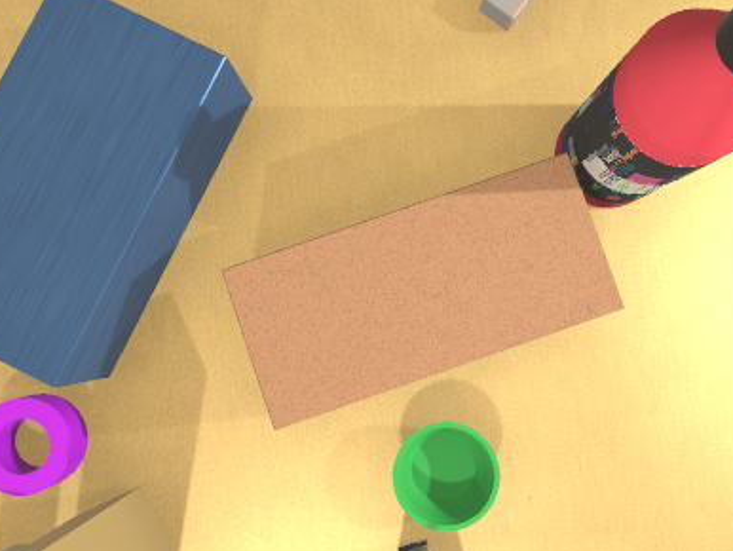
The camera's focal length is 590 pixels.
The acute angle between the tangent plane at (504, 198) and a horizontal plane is 0°.
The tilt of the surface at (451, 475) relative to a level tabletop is 0°.
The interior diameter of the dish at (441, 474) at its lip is 5.6 centimeters.
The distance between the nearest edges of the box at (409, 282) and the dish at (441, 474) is 3.0 centimeters.
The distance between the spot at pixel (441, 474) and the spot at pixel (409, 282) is 12.9 centimeters.
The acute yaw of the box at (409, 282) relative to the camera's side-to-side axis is 19°.
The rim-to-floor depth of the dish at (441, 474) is 1.8 centimeters.
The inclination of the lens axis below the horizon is 85°.
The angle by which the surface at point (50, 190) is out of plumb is 90°.
